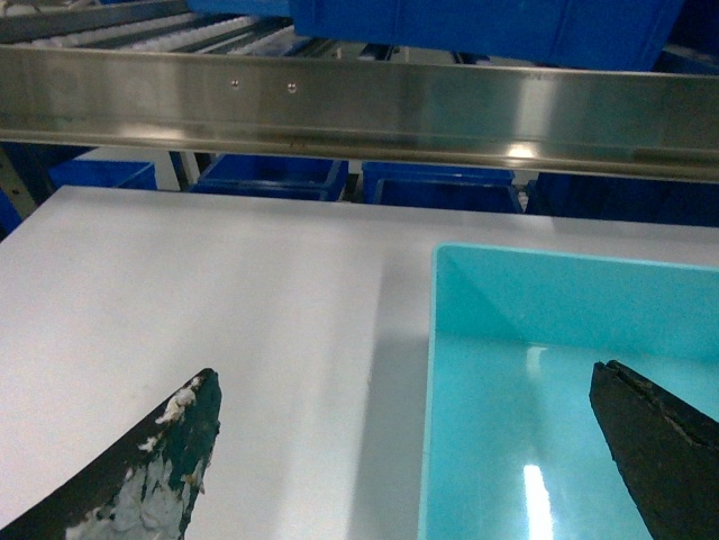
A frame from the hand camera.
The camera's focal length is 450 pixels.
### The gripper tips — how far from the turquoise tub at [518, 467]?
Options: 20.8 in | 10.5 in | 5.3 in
10.5 in

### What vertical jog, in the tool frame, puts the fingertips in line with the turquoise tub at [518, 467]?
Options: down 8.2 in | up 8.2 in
down 8.2 in

